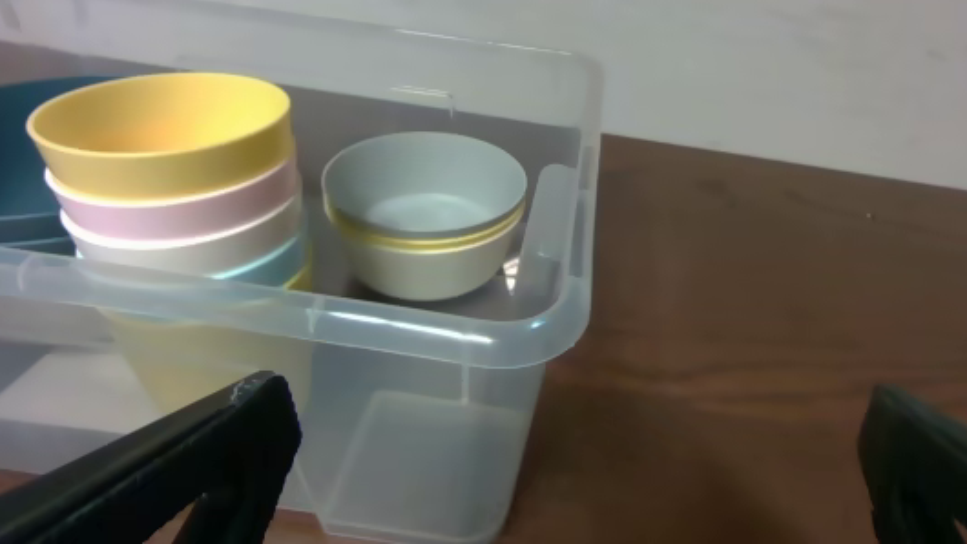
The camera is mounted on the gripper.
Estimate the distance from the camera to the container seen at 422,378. 18.1cm
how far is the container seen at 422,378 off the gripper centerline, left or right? Left by 4.5cm
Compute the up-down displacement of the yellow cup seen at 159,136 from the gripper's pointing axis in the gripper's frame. Up by 0.4cm
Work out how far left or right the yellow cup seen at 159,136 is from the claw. Left by 15.9cm
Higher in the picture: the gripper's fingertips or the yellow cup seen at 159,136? The yellow cup seen at 159,136
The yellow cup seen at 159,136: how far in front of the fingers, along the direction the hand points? 14.5cm
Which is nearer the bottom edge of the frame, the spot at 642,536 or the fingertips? The spot at 642,536
